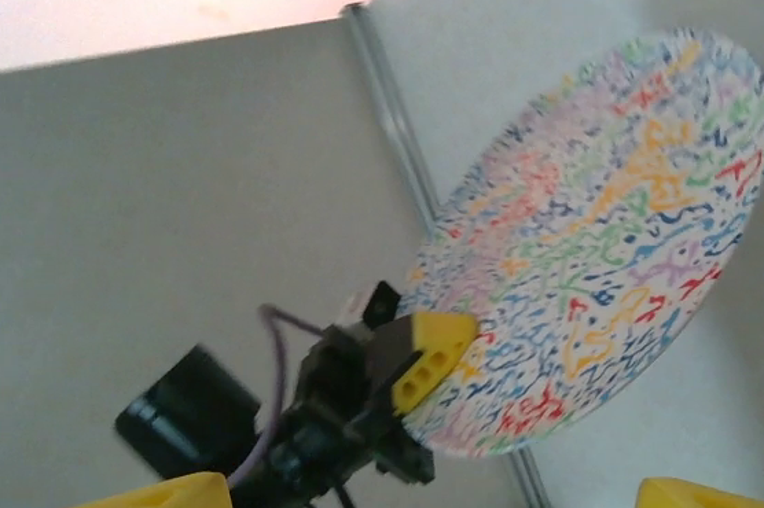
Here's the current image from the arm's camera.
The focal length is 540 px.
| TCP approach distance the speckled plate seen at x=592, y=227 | 0.186 meters |
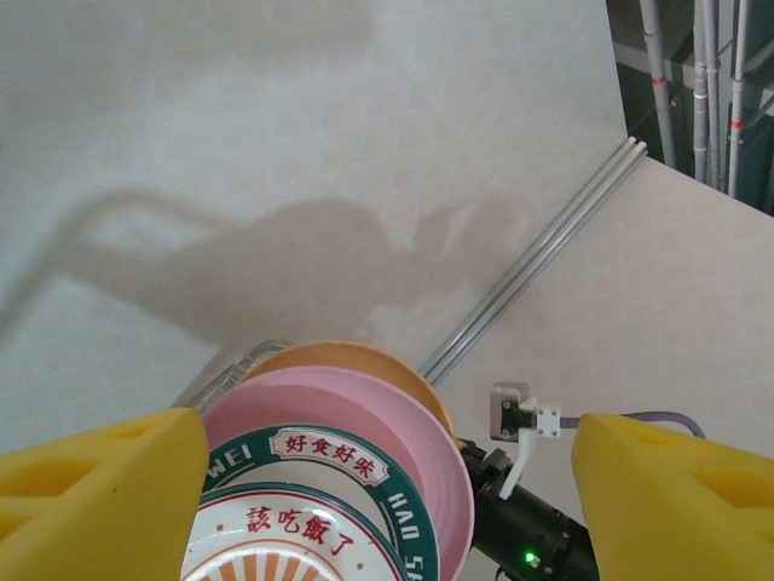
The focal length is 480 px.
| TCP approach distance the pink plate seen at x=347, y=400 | 0.169 meters |
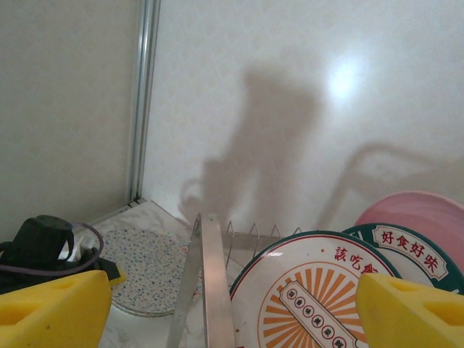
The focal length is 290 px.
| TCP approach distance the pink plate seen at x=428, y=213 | 0.165 meters |
